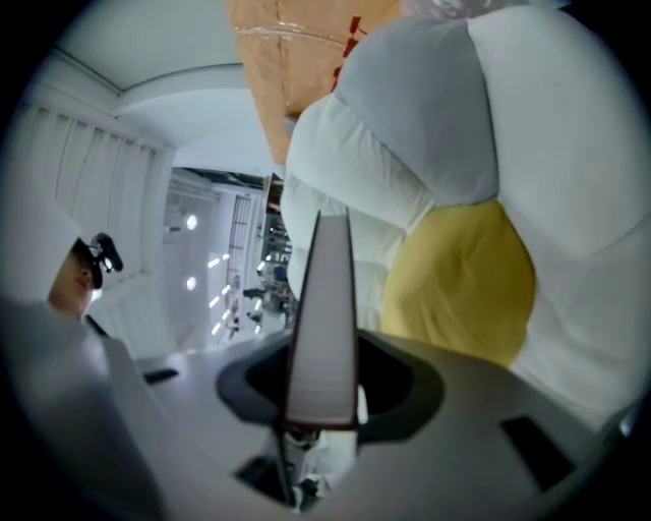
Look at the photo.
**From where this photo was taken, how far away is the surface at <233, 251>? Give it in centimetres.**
Roughly 661.5 centimetres from the viewpoint.

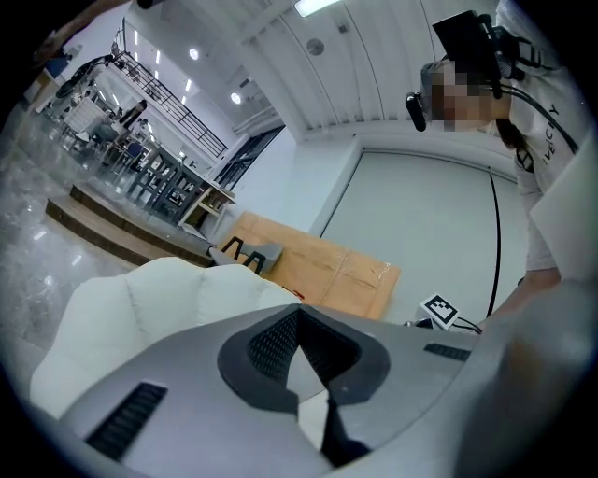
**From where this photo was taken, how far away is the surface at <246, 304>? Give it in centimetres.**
Roughly 41.2 centimetres from the viewpoint.

